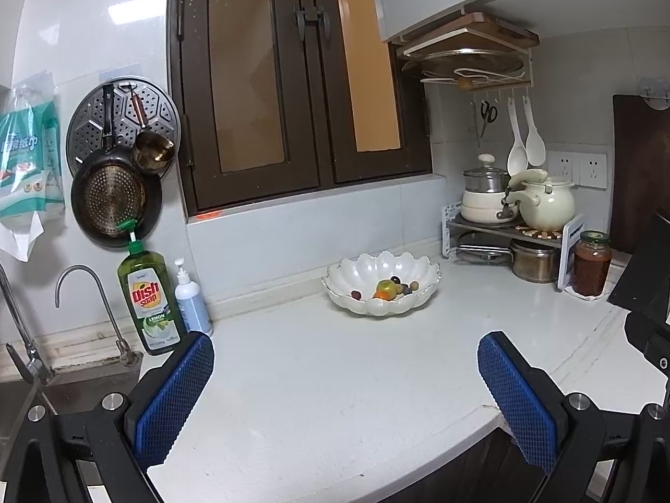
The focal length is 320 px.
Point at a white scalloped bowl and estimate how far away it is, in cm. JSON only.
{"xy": [359, 275], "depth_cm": 86.4}
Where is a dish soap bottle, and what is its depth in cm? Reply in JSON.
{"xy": [144, 279], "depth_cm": 56.3}
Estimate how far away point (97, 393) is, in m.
0.478
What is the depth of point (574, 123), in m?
0.667
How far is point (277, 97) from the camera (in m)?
0.792
